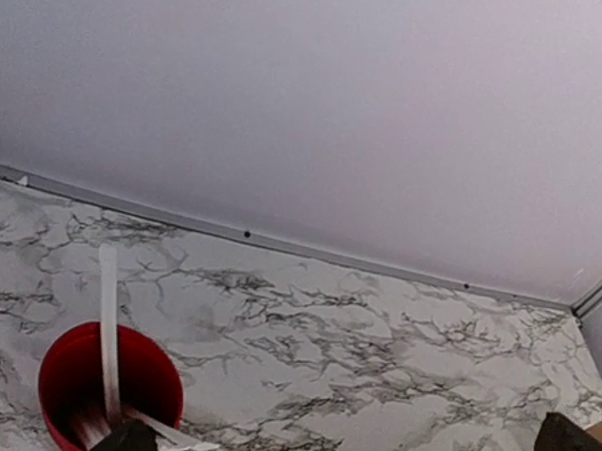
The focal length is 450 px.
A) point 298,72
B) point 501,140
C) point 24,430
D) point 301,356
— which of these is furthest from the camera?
point 501,140

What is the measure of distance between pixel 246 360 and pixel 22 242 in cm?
31.3

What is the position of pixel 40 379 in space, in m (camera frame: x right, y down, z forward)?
(-0.179, 0.105, 0.263)

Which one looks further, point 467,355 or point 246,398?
point 467,355

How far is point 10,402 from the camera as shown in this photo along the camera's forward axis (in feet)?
1.185

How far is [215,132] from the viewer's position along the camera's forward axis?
0.558 meters

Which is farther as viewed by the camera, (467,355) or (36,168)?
(467,355)

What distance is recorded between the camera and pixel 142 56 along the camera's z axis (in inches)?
18.94

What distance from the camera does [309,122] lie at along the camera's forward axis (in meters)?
0.555

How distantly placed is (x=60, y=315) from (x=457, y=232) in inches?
23.06

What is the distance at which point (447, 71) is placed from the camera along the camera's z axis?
0.506 meters

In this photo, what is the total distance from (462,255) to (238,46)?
50.5 centimetres

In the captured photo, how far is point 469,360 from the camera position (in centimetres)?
63.6

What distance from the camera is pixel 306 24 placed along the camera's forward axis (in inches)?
18.31

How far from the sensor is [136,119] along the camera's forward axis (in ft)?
1.767

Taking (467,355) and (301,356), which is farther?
(467,355)

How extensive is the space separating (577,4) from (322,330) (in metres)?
0.533

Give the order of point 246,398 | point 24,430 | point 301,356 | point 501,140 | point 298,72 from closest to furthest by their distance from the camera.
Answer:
point 24,430 < point 246,398 < point 298,72 < point 301,356 < point 501,140

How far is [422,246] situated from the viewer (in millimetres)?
719

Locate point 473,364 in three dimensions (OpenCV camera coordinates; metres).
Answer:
(0.260, 0.216, 0.634)

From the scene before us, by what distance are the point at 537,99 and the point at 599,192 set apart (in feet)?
0.842

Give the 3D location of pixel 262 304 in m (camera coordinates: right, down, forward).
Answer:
(-0.050, 0.102, 0.575)

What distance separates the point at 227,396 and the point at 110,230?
10.43 inches
